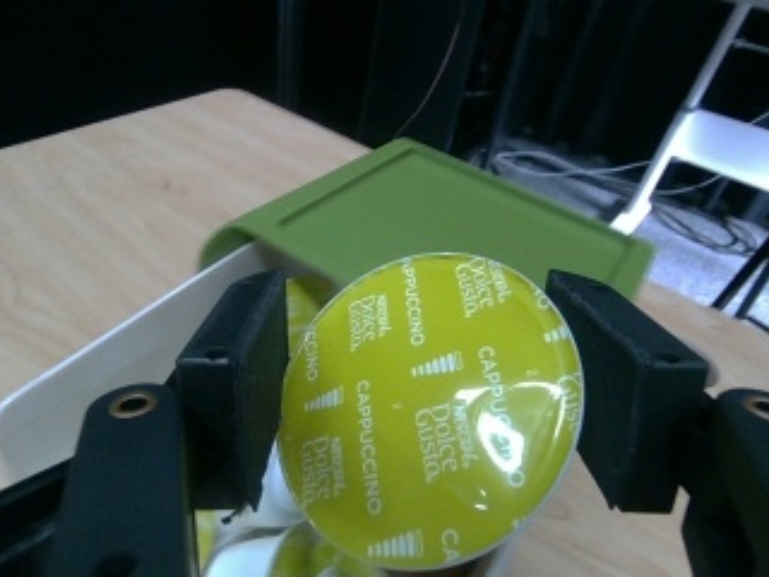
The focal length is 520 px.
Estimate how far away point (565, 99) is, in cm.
198.6
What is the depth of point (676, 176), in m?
1.836
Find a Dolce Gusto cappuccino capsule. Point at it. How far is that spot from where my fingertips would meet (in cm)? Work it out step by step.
Where the fingertips would meet: pixel (403, 318), depth ≈ 11.2 cm
Dolce Gusto cappuccino capsule: pixel (431, 402), depth ≈ 7.6 cm
Ahead = object depth - fingertip depth = 7.6 - 11.2 = -3.6 cm
Right of the fingertips ≈ 0.1 cm
Down from the fingertips ≈ 1.0 cm
Distance = sqrt(ahead^2 + right^2 + down^2) = sqrt((-3.6)^2 + 0.1^2 + 1.0^2) = 3.7 cm
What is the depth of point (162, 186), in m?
0.448
